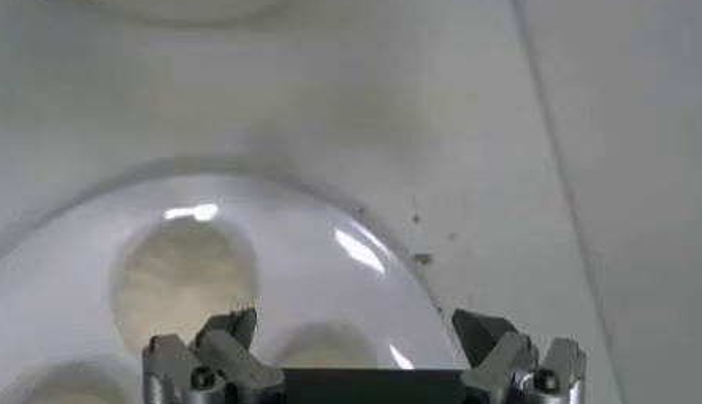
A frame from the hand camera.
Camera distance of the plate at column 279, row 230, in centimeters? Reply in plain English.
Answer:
The plate at column 279, row 230 appears at a camera distance of 34.2 cm.
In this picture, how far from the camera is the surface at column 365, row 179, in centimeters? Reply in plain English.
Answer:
Measured from the camera, the surface at column 365, row 179 is 37.5 cm away.
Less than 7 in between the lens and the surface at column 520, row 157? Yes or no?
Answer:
no
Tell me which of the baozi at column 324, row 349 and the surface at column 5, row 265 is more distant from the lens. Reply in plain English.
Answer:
Seen from the camera, of the baozi at column 324, row 349 and the surface at column 5, row 265 the further one is the baozi at column 324, row 349.
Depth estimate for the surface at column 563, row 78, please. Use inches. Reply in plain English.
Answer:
From where the picture was taken, the surface at column 563, row 78 is about 17.2 in away.
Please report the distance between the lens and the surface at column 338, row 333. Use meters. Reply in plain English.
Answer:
In this image, the depth of the surface at column 338, row 333 is roughly 0.341 m.
